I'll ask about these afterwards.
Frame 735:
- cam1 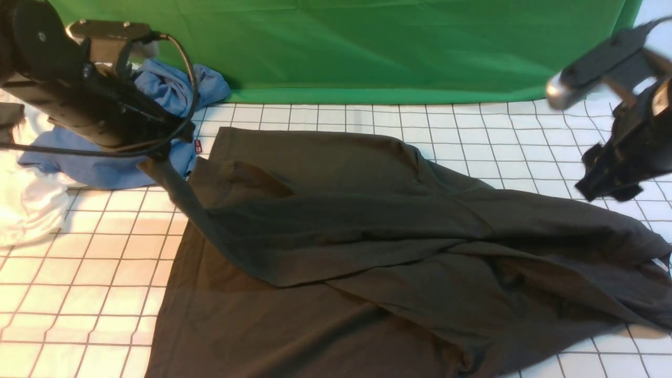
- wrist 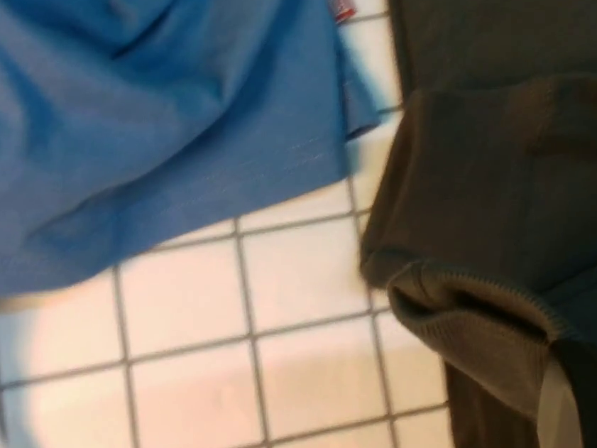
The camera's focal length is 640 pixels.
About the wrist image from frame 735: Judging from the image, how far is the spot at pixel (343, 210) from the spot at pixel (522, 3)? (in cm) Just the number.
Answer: 12.0
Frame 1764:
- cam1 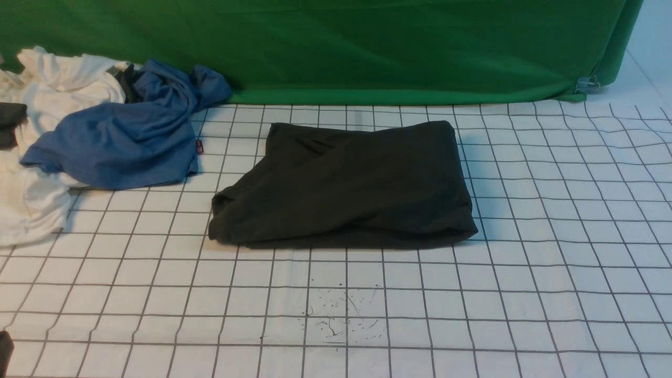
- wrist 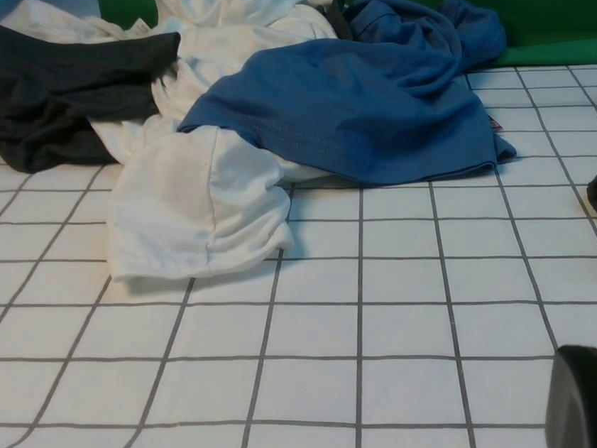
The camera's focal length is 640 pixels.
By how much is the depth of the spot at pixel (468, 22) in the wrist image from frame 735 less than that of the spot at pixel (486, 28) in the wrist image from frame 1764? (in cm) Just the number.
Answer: 30.6
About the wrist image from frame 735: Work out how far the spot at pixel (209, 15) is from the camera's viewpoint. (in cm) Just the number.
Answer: 25.2
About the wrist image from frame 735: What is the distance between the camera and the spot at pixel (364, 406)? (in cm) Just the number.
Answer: 24.9
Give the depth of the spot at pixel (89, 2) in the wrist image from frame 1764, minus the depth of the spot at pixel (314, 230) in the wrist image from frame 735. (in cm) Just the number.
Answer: 55.4
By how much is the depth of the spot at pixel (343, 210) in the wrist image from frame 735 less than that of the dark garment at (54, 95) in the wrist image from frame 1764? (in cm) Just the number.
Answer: 24.6
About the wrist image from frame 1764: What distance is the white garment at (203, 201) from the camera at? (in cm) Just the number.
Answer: 39.7
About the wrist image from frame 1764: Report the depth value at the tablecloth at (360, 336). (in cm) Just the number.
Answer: 33.2
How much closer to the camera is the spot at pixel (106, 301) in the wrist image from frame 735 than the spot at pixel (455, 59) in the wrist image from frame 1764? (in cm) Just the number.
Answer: 28.3
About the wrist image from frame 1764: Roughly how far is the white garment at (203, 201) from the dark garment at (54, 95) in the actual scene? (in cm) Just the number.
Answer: 18.9
